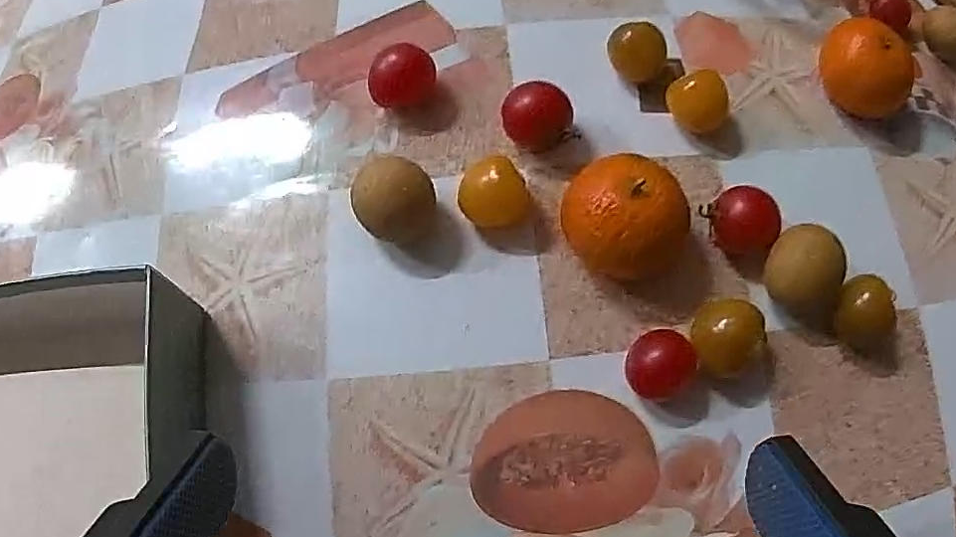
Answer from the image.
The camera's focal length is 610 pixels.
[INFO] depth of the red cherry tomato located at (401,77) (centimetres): 19.5
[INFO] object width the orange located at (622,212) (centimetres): 3.5
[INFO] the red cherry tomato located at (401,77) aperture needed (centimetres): 2.3
